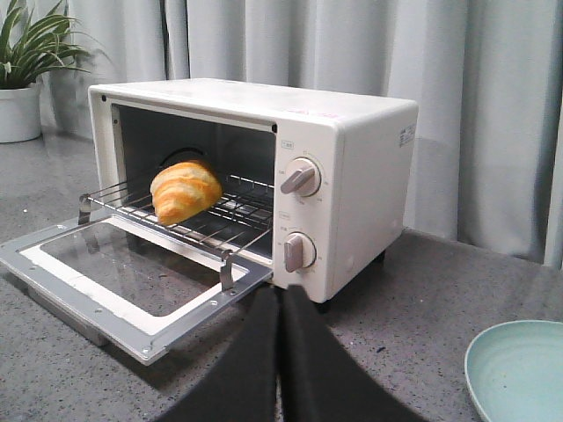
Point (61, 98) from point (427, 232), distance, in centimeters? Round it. Somewhere around 104 centimeters.
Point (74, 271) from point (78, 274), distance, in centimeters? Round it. Somewhere around 1 centimeter.
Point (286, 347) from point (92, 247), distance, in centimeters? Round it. Somewhere around 53 centimeters.
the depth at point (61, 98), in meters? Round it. The camera is 1.19 meters from point (61, 98).
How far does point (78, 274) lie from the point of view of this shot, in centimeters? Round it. The depth is 45 centimeters.
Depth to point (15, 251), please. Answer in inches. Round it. I'd estimate 19 inches.
